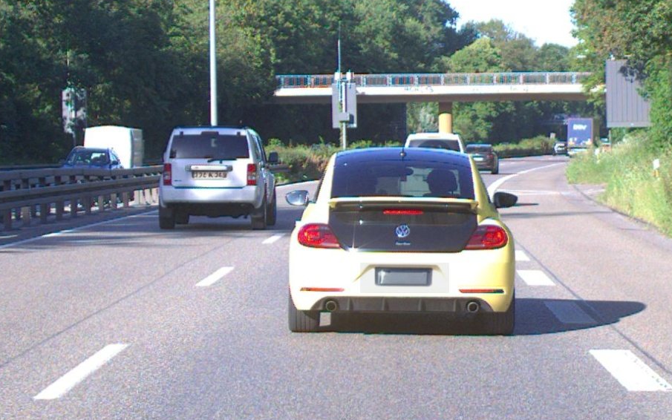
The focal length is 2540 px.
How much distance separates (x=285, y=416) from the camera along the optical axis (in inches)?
553

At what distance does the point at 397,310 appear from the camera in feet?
60.6

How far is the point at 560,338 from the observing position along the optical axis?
19582 millimetres

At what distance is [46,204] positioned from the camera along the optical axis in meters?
46.5

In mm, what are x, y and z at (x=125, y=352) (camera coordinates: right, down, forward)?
(-1482, 992, 17936)

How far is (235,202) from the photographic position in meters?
43.1

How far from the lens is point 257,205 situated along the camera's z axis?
1699 inches

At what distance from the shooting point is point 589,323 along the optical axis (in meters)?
21.2

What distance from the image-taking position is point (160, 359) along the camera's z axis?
17.4m

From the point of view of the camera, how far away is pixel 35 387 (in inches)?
605

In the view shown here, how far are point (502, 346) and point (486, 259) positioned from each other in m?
0.79

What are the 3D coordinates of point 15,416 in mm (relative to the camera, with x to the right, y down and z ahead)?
(-1738, 1114, 13844)

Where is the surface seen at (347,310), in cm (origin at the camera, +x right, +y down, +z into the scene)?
(9, 75, 1906)

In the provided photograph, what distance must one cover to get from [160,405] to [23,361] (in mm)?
2884
